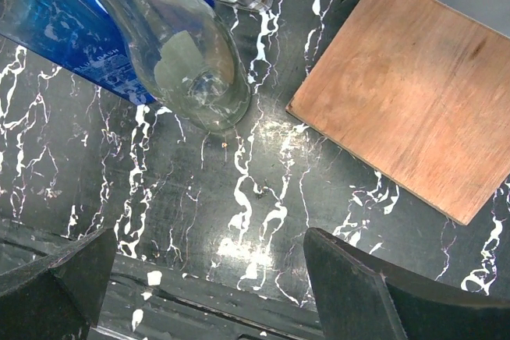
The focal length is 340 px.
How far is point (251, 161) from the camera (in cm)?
39.5
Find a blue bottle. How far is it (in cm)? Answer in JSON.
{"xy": [69, 33], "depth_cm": 23.7}
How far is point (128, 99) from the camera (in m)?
0.387
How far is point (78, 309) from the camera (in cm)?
10.7
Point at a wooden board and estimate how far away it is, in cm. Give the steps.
Pixel: (420, 93)
Endpoints: (381, 171), (477, 24)
Span in pixels = √((477 - 381)² + (171 - 24)²) = 176 px
Physical span ≈ 17.0 cm
Depth = focal length · physical span / span in pixels = 340 · 17.0 / 176 = 32.8 cm
